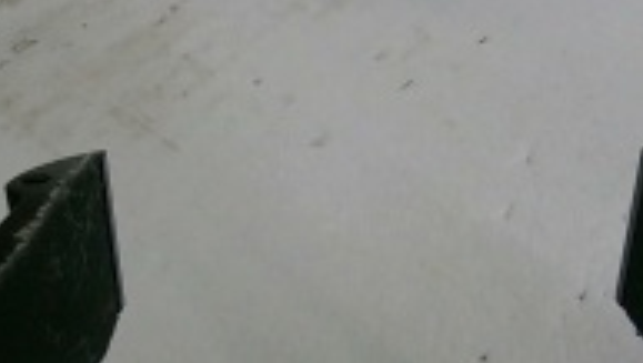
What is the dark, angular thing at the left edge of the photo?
A gripper finger
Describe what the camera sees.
A pale, greyish-white surface fills nearly the whole view, with scattered dark specks and faint brownish smudges on it. Dark gripper fingers show at the left and right edges. Nothing else can be clearly made out on the surface.
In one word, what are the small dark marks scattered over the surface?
Specks
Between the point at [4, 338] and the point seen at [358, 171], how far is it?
approx 129 millimetres
